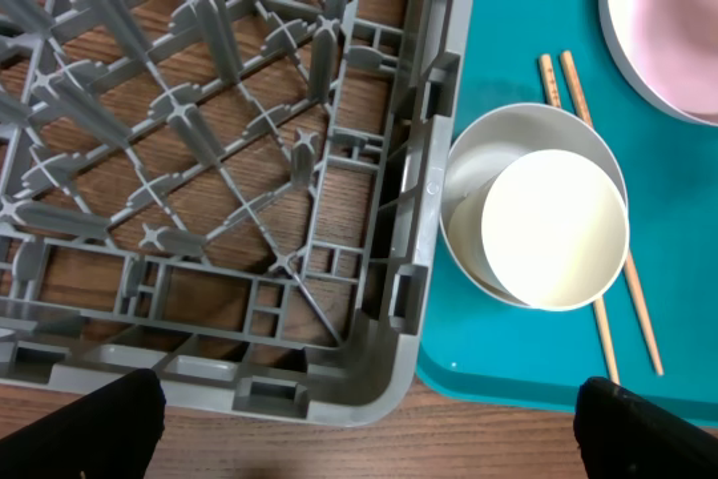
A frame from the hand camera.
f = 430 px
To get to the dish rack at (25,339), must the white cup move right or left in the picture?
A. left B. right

A. left

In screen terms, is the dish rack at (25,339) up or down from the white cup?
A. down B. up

A. down

